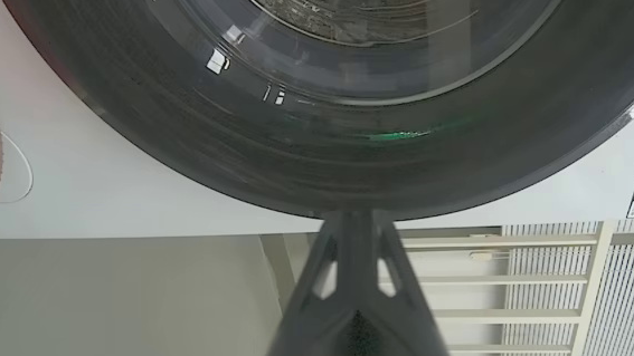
Query: What distance separates point (353, 8) from the camera?
[1] 73.9 cm
[2] 43.0 cm
Result: [2]
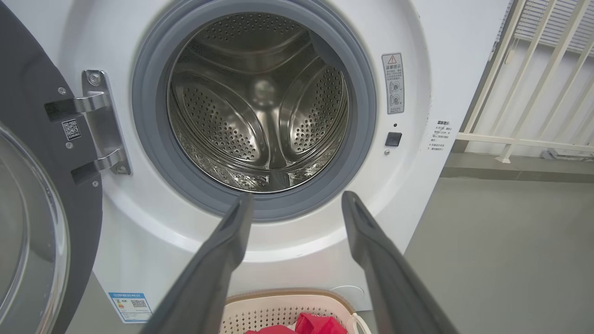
Query: What distance separates point (289, 34) from the camera?
[1] 82.6 cm
[2] 54.3 cm
Result: [2]
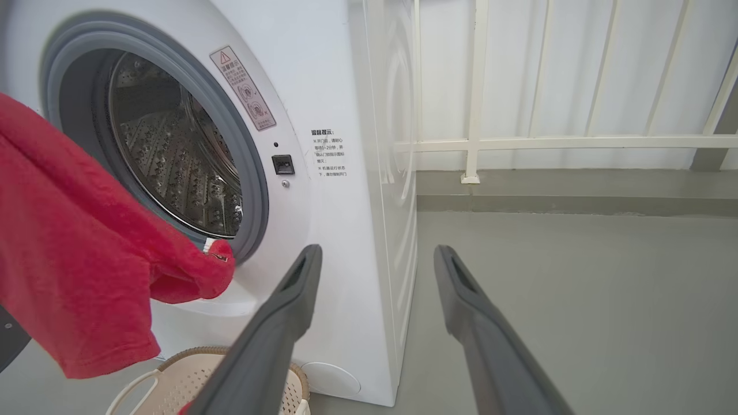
Query: What distance separates point (210, 310) from the camera?
[1] 289.5 cm
[2] 88.0 cm
[3] 48.5 cm
[4] 159.6 cm
Result: [3]
